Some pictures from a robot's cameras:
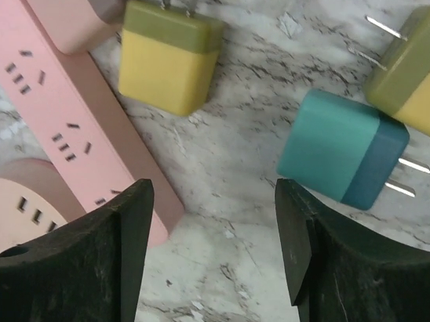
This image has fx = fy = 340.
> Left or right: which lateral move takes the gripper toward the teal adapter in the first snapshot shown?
right
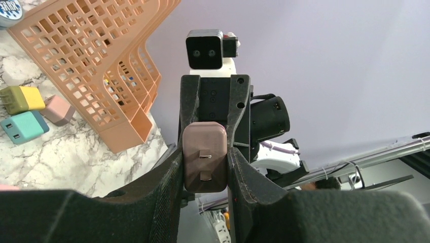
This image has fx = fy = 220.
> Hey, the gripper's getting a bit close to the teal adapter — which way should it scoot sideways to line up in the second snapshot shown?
left
